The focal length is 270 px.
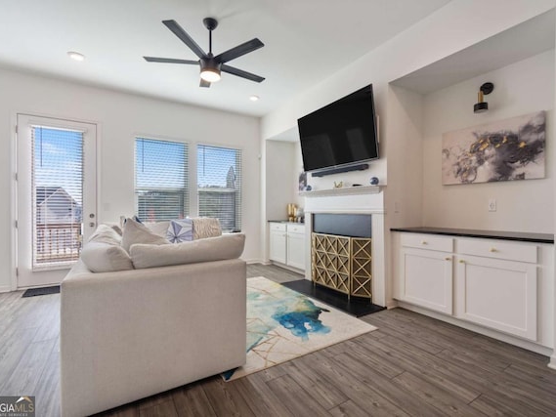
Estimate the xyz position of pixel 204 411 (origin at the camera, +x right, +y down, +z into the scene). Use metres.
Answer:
(-0.40, 1.12, 1.50)

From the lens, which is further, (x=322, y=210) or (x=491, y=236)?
(x=322, y=210)

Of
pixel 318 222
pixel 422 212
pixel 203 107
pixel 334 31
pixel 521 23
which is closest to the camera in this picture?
pixel 521 23

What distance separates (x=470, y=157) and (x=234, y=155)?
388 cm

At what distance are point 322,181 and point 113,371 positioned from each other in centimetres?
329

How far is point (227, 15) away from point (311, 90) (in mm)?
1861

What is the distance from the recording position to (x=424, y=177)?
330 cm

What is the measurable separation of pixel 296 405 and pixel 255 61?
11.4 feet

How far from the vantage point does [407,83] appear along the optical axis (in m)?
3.00

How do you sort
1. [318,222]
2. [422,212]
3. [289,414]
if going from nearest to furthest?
[289,414]
[422,212]
[318,222]

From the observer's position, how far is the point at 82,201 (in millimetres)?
4105

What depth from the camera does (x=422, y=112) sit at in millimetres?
3307

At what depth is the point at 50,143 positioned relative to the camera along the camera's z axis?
394 cm

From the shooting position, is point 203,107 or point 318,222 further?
point 203,107

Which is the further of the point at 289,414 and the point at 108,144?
the point at 108,144

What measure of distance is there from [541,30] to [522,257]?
70.3 inches

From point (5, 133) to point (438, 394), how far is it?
5.44m

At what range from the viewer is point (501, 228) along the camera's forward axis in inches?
104

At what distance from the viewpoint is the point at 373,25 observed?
106 inches

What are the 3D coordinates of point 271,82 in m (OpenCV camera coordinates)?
(-0.09, -1.84, 3.96)

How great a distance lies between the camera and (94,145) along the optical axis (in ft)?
13.7

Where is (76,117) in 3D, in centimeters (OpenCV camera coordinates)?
(-293, -133, 405)

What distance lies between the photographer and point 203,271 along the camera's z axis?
68.6 inches
